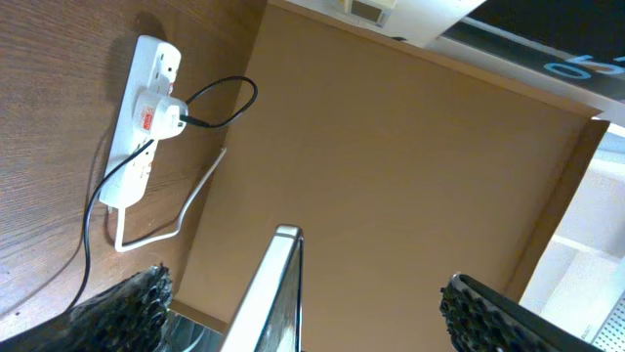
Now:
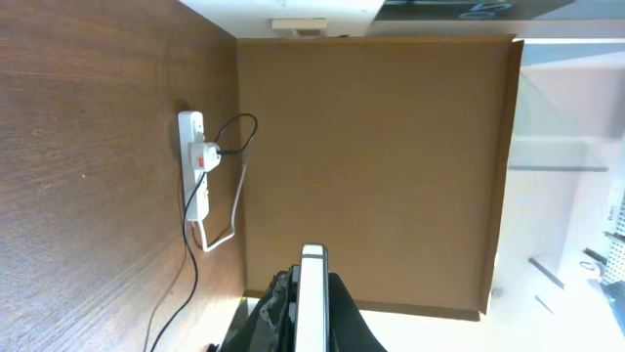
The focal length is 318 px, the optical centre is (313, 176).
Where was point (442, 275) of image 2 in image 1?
out of view
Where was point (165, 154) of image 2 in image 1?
[88, 86]
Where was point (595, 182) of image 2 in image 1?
[575, 293]
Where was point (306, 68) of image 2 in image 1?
[339, 62]
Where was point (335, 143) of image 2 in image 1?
[343, 163]
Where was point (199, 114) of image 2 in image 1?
[175, 52]
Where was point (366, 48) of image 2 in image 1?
[420, 64]
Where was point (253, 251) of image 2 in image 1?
[197, 258]
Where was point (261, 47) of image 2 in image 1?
[294, 16]
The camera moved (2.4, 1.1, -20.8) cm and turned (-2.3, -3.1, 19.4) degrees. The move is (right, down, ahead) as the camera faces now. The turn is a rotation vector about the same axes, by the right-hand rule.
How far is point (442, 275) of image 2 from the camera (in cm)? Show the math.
Same point in image 1: out of view, so can't triangulate
Depth ≈ 100.6 cm
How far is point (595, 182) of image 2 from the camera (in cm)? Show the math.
Same point in image 1: (575, 293)
Lens distortion: small
Without the rotation = (575, 293) rotated by (2.3, 3.1, -19.4) degrees = (626, 185)
Disparity in x = 626 − 595 = 31 px
Pixels from centre = 626 − 313 = 313 px
Depth = (focal length × move right − pixels from centre × move ahead) / disparity = (318 × 2.4 − 313 × (-20.8)) / 31 = (763.2 − (-6510.4)) / 31 = 7273.6 / 31 = 234.6 cm
